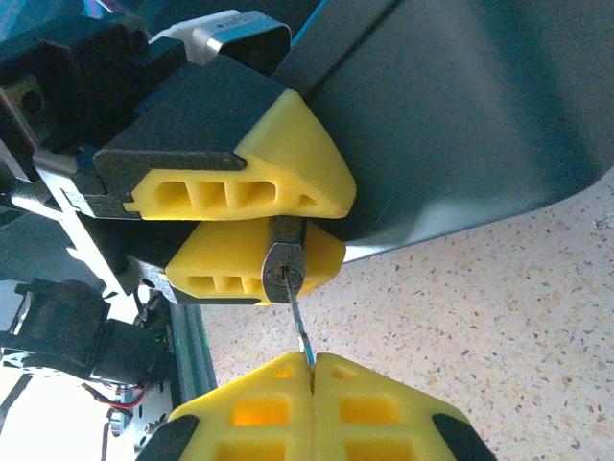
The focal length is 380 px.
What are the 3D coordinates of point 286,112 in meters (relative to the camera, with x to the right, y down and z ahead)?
(-0.006, -0.035, 0.108)

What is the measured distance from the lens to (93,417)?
20.01 inches

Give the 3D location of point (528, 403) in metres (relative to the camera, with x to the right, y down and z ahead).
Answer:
(0.102, 0.079, 0.173)

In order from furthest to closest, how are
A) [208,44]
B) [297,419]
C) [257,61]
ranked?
[257,61], [208,44], [297,419]

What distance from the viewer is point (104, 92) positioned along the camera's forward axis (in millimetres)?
114

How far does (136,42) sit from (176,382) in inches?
13.81

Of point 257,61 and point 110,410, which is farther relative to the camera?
point 110,410

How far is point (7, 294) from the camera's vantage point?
0.334 meters

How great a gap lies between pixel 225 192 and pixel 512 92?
7.7 cm

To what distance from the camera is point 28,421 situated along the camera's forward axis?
2.307 ft

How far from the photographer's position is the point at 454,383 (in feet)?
0.654

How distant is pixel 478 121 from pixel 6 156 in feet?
0.414

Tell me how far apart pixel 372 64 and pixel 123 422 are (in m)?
0.479

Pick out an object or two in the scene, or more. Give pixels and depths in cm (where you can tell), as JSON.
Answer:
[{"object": "worktop", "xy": [499, 307], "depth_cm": 20.0}, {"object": "key", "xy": [299, 331]}, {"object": "padlock", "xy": [284, 264], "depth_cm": 11.6}]

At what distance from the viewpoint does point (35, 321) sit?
33.5cm

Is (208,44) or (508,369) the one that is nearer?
(208,44)

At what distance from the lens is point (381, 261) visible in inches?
10.68

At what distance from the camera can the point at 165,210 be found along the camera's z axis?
0.358 ft
